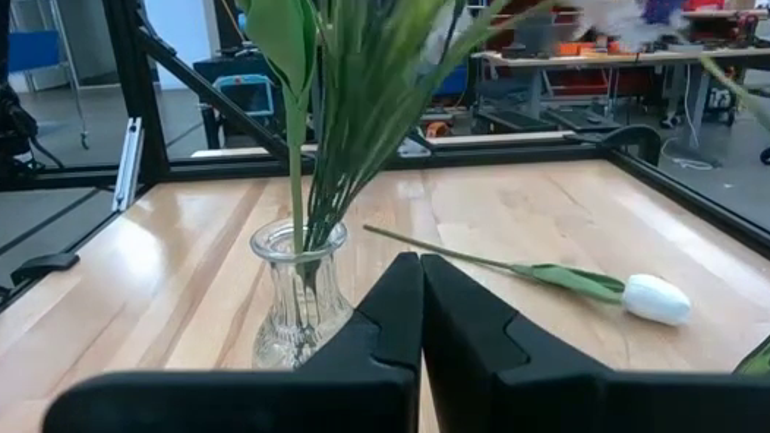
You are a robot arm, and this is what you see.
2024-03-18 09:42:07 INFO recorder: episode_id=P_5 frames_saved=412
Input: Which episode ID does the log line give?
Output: The episode ID is P_5.
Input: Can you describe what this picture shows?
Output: A black gripper points over a wooden table where a clear glass vase holds green stems and a white tulip lies to the right, with a cluttered workshop behind.
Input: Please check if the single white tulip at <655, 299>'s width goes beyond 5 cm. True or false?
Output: False.
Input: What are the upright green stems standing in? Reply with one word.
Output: Vase
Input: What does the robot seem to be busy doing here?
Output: It seems to be arranging artificial flowers in a vase.
